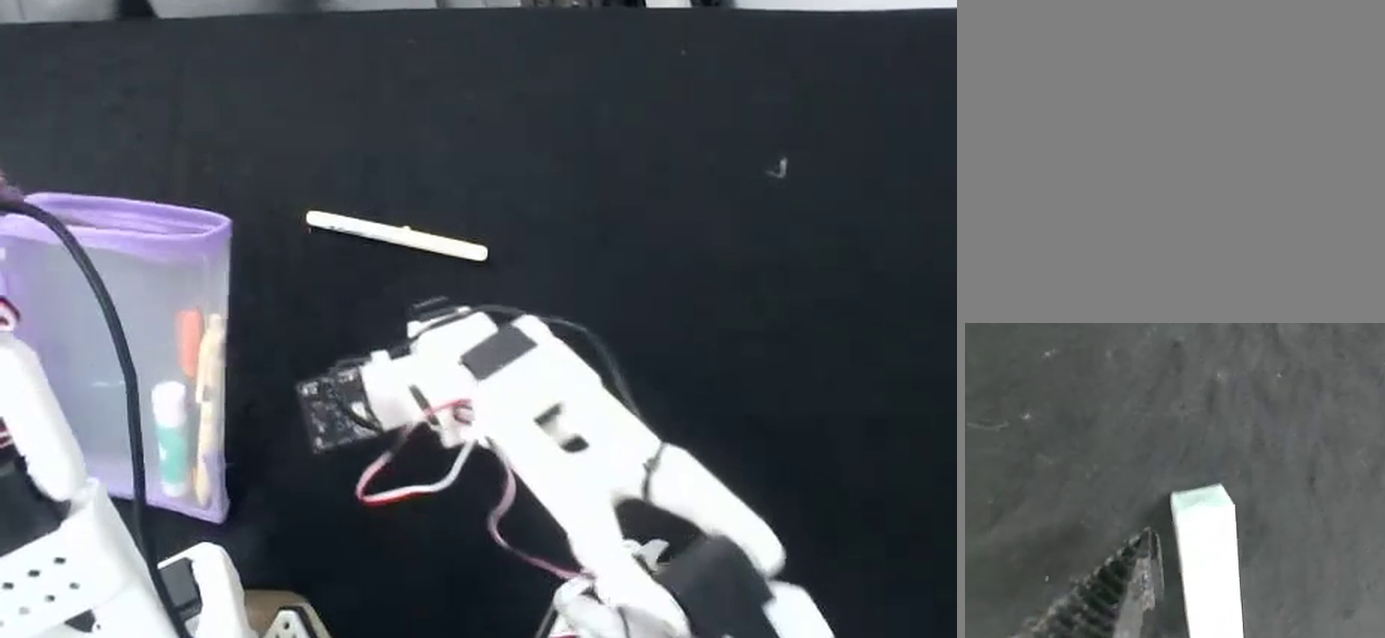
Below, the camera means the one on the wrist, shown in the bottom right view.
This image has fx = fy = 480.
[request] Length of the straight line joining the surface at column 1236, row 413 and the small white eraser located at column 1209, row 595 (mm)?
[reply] around 56 mm
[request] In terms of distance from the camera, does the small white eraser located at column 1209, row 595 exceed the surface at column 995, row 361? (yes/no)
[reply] yes
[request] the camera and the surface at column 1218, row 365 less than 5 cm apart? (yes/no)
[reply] no
